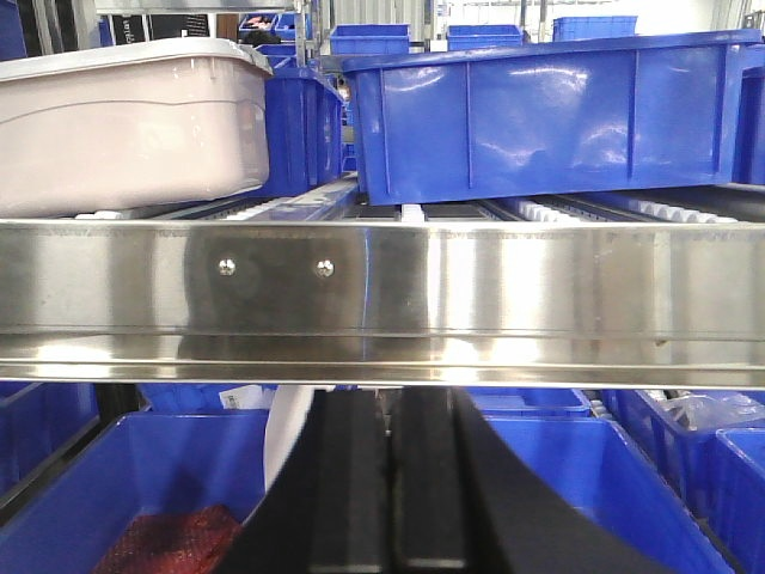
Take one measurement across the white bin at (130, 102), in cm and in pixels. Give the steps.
Real span ≈ 14.8 cm
Edge pixels: (124, 45), (142, 204)
Span in the image = sqrt((142 - 124)^2 + (204 - 45)^2) = 160 px
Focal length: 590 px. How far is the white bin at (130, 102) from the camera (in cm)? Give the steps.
Depth = focal length * real span / span in the image = 590 * 14.8 / 160 = 54.6 cm
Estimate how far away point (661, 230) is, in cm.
33.4
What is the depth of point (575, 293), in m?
0.346
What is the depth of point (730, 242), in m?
0.336
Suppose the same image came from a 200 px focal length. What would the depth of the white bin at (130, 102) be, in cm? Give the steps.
Depth = focal length * real span / span in the image = 200 * 14.8 / 160 = 18.5 cm
